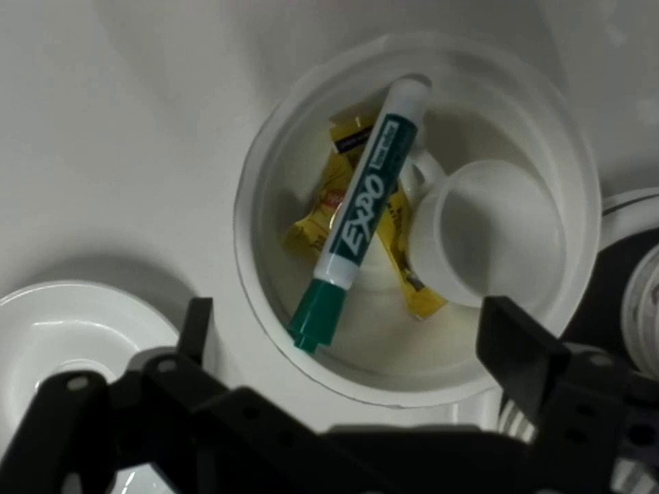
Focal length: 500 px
How long is the green marker @ (364, 205), as best you can tell? Tell me briefly.
=> I'd put the green marker @ (364, 205) at 0.117 meters.
how wide would u say the green marker @ (364, 205) is
Tell me briefly.
=> Close to 0.016 meters.
Find the depth of the green marker @ (364, 205). Tell me briefly.
=> The green marker @ (364, 205) sits about 0.189 meters away.
I need the actual distance from the green marker @ (364, 205) to the small cup @ (519, 234), not the on-screen one. Tell me briefly.
=> They're about 0.068 meters apart.
